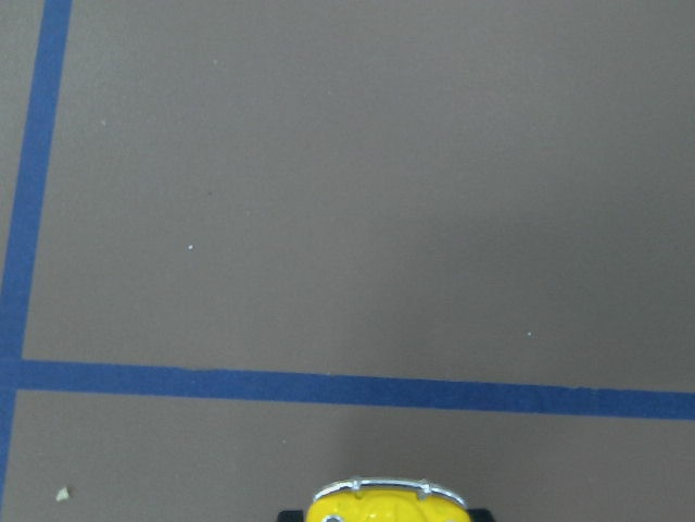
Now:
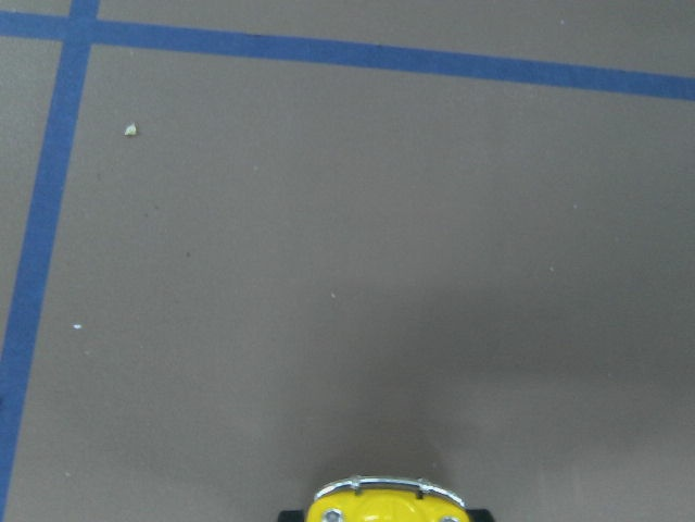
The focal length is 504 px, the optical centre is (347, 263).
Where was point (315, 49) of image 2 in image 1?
[262, 379]
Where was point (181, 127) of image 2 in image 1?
[118, 482]
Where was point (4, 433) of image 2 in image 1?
out of view
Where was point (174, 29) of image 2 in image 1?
[108, 365]
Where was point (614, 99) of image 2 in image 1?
[582, 418]
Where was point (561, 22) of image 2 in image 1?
[529, 329]
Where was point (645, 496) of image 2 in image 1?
out of view
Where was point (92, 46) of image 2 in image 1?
[19, 389]
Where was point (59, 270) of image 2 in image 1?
out of view
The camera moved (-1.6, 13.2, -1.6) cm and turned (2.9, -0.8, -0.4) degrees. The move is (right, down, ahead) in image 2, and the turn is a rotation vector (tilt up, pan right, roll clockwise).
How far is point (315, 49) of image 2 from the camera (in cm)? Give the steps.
Same point in image 1: (262, 379)
Lens distortion: small
With the camera's turn undone = (262, 379) rotated by (-2.9, 0.8, 0.4) degrees = (267, 405)
Disparity in y = 405 - 49 = 356 px
Pixels from centre = 405 - 263 = 142 px
Depth = (focal length · move down - pixels from centre · move ahead) / disparity = (504 · 13.2 - 142 · (-1.6)) / 356 = (6652.8 - (-227.2)) / 356 = 6880 / 356 = 19.3 cm
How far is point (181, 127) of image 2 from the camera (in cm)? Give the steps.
Same point in image 1: (118, 482)
Lens distortion: small
With the camera's turn undone = (118, 482) rotated by (-2.9, 0.8, 0.4) degrees = (120, 510)
Disparity in y = 510 - 127 = 383 px
Pixels from centre = 510 - 263 = 247 px
Depth = (focal length · move down - pixels from centre · move ahead) / disparity = (504 · 13.2 - 247 · (-1.6)) / 383 = (6652.8 - (-395.2)) / 383 = 7048 / 383 = 18.4 cm
